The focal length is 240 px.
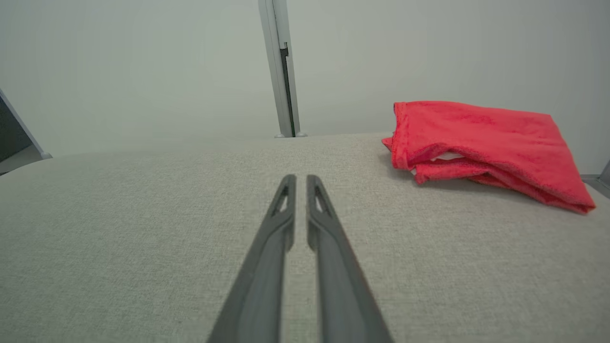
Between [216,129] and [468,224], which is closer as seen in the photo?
[468,224]

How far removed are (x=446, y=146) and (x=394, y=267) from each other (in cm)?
14.5

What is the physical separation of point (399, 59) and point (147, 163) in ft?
2.081

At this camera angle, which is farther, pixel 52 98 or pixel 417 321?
pixel 52 98

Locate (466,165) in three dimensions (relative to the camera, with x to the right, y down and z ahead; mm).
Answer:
(177, -4, 248)

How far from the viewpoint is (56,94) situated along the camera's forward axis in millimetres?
760

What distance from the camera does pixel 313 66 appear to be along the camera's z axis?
0.643 m

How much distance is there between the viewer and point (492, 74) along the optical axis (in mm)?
603

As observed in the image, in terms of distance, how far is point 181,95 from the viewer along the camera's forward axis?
0.718 metres

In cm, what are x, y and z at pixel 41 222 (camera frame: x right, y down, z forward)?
(-34.3, 7.1, 28.9)

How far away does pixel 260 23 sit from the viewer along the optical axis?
1.960 feet

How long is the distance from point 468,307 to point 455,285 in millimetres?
17

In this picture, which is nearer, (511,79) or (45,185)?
(45,185)

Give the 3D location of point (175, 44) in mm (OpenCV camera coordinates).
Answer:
(-354, -348, 641)

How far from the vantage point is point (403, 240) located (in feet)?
0.701

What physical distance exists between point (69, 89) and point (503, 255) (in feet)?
3.771

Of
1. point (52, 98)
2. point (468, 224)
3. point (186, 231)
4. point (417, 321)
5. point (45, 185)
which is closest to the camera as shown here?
point (417, 321)

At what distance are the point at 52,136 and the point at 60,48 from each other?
0.381 m

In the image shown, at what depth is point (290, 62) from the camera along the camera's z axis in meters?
0.643

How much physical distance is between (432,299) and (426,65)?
0.621 m

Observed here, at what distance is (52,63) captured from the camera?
2.300 ft

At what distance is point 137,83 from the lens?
0.711 meters

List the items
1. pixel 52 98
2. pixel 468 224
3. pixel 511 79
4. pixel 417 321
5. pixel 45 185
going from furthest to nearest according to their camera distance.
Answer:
pixel 52 98 → pixel 511 79 → pixel 45 185 → pixel 468 224 → pixel 417 321
